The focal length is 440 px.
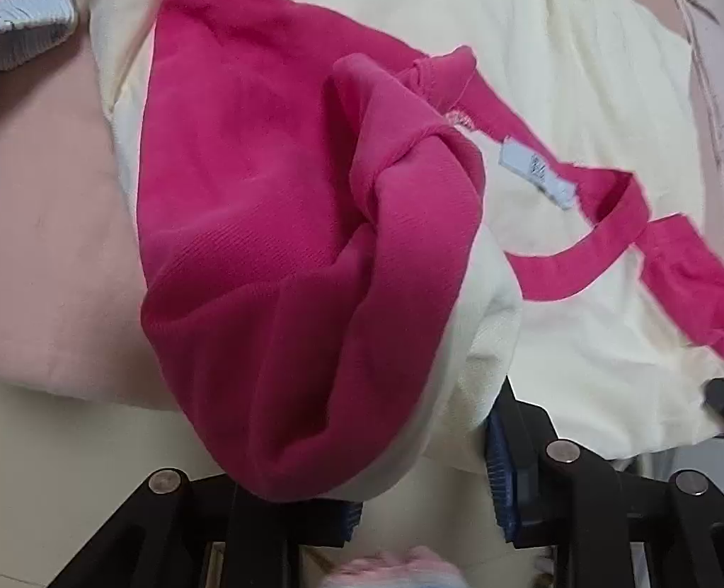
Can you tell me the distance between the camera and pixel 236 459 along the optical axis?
2.72 inches

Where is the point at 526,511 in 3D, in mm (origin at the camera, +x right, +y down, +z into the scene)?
(27, 39, 65)

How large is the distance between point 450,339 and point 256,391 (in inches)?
1.25

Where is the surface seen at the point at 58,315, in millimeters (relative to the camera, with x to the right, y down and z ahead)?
(-106, 11, 124)

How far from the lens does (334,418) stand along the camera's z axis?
0.210 ft

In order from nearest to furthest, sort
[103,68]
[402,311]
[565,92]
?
[402,311]
[103,68]
[565,92]

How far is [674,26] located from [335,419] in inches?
27.40

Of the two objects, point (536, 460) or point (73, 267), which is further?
point (73, 267)

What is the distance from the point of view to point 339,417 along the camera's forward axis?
0.209 ft

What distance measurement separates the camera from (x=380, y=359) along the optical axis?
6.3cm

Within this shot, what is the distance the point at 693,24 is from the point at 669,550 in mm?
790

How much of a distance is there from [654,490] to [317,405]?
0.064 metres

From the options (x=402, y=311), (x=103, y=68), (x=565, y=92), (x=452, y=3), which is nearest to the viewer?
(x=402, y=311)

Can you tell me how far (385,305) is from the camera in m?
0.063

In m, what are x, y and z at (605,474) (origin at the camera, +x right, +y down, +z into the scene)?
(0.042, 0.034, 0.065)

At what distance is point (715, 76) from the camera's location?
43.5 centimetres

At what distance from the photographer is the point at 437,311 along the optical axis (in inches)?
2.49

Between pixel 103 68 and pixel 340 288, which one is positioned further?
pixel 103 68

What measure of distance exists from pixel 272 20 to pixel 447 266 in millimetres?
120

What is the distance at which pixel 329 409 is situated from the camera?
65 millimetres

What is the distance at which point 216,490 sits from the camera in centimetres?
7.2
